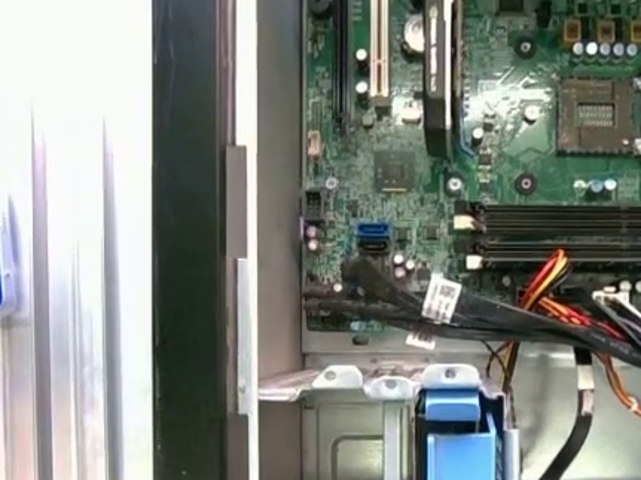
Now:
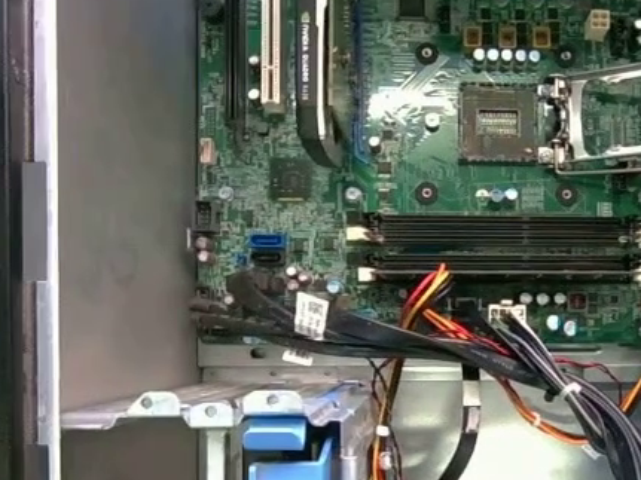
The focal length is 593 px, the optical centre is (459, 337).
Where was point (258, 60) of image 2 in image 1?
[366, 54]
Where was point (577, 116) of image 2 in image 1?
out of view
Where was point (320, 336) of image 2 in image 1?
[447, 319]
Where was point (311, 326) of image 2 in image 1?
[440, 309]
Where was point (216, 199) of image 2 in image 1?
[323, 190]
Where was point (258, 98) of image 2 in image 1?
[365, 92]
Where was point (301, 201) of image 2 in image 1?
[404, 191]
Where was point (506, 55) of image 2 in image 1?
[604, 49]
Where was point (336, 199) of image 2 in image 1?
[438, 190]
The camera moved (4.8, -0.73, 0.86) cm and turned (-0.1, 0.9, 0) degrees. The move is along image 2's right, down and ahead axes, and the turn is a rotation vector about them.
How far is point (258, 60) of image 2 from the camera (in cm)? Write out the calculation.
In image 1: (366, 54)
Lens distortion: small
Corrected for the turn = (366, 54) rotated by (0.1, -0.9, 0) degrees = (356, 52)
Parallax in x = 356 - 258 = 98 px
Pixels from centre = 356 - 459 = -103 px
Depth = (focal length × move right - pixels from centre × move ahead) / parallax = (593 × 4.8 - (-103) × 0.86) / 98 = (2846.4 - (-88.58)) / 98 = 2934.98 / 98 = 29.9 cm
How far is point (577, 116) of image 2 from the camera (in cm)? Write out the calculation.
In image 1: out of view, so can't triangulate
Depth by eye ≈ 30.5 cm
